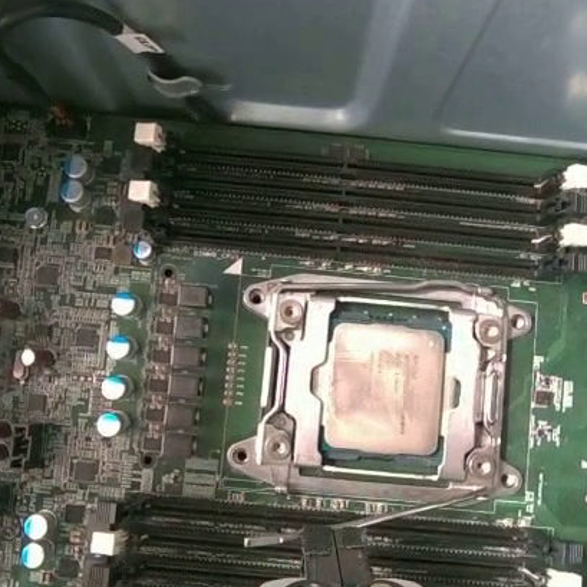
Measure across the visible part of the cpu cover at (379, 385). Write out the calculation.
True size ≈ 7.5 cm
Edges: (373, 498), (385, 282)
Apparent size = √((385 - 373)² + (498 - 282)²) = 216 px
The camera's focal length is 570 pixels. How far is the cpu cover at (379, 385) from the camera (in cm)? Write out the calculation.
Depth = focal length × true size / apparent size = 570 × 7.5 / 216 = 19.8 cm
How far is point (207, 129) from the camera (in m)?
0.21
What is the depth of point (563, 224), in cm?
19.4
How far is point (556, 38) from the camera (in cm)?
14.7
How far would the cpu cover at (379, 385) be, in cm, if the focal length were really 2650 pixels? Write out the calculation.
Depth = focal length × true size / apparent size = 2650 × 7.5 / 216 = 92.0 cm
